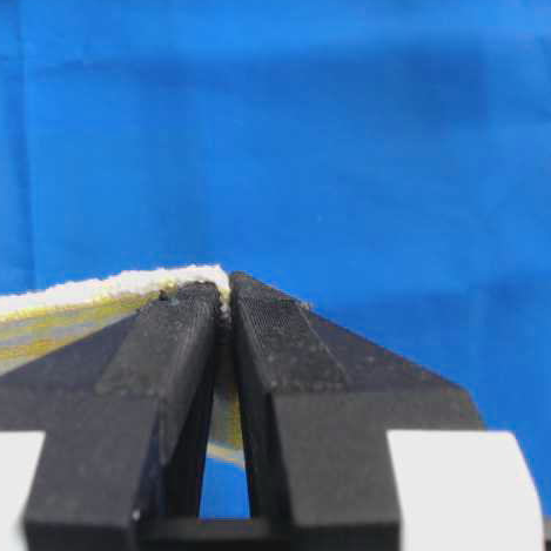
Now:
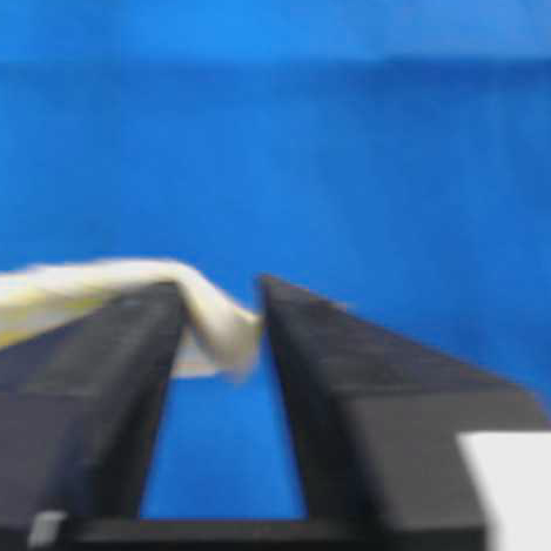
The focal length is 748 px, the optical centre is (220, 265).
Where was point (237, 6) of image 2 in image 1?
[322, 243]
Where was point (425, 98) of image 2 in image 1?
[522, 318]
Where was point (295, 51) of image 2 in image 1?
[384, 284]
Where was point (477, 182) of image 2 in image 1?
out of view
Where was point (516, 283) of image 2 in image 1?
out of view
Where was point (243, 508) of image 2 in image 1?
out of view
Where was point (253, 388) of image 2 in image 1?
out of view
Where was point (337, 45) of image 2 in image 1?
[425, 271]
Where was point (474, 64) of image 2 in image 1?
out of view
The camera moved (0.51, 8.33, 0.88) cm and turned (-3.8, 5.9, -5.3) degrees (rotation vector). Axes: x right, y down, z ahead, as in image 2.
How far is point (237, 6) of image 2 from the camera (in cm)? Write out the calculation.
In image 1: (322, 243)
Lens distortion: small
Without the rotation = (322, 243) rotated by (3.8, -5.9, 5.3) degrees = (249, 200)
Parallax in y = 200 - 6 = 194 px
Pixels from centre = 200 - 265 = -65 px
Depth = (focal length × move down - pixels from centre × move ahead) / parallax = (748 × 8.33 - (-65) × 0.88) / 194 = (6230.84 - (-57.2)) / 194 = 6288.04 / 194 = 32.4 cm
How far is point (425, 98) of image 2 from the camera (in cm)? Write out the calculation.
In image 1: (522, 318)
Lens distortion: small
Without the rotation = (522, 318) rotated by (3.8, -5.9, 5.3) degrees = (431, 290)
Parallax in y = 290 - 98 = 192 px
Pixels from centre = 290 - 265 = 25 px
Depth = (focal length × move down - pixels from centre × move ahead) / parallax = (748 × 8.33 - 25 × 0.88) / 192 = (6230.84 - 22) / 192 = 6208.84 / 192 = 32.3 cm
